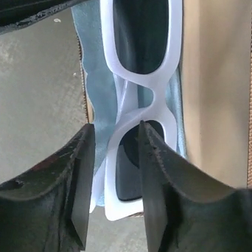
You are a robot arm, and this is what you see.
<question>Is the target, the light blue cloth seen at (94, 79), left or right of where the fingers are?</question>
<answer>left</answer>
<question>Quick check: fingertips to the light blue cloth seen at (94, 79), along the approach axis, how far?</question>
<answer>2.0 cm</answer>
